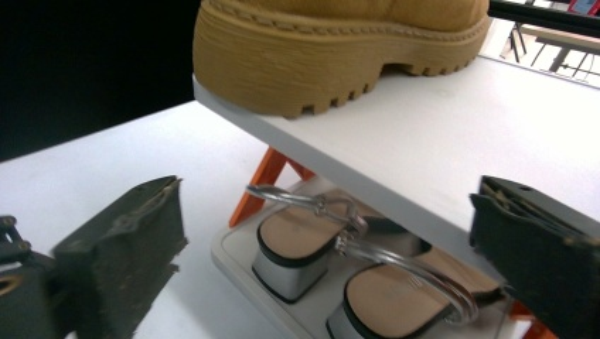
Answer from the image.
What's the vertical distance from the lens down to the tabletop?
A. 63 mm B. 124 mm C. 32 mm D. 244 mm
D.

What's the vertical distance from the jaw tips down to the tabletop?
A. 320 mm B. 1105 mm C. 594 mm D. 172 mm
D.

